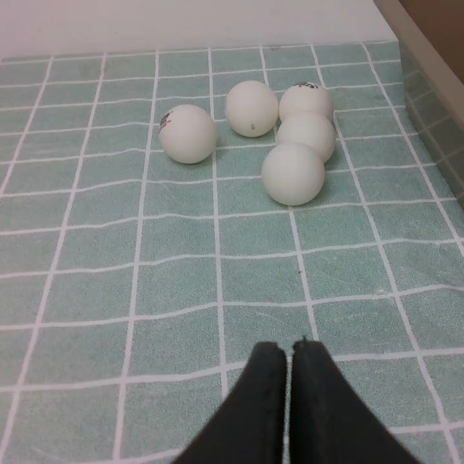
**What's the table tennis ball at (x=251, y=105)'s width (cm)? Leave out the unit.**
3.8

